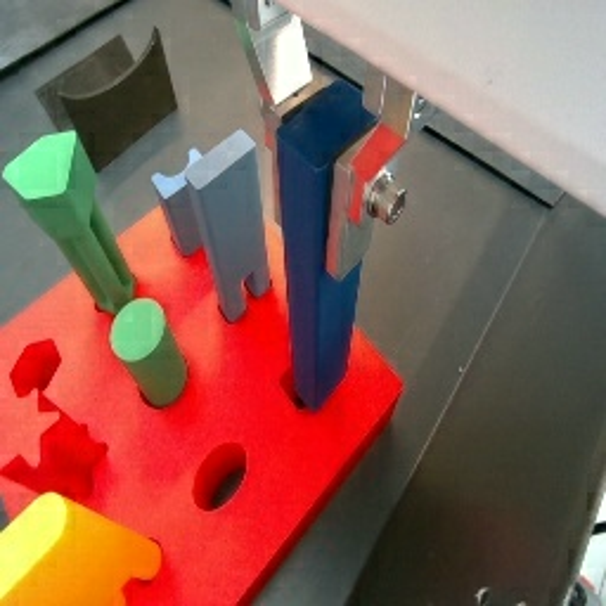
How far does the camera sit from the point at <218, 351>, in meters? 0.268
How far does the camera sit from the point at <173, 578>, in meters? 0.210
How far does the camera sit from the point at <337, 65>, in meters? 0.478
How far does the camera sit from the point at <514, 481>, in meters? 0.172
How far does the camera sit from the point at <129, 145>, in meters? 0.441
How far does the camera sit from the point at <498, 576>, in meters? 0.147
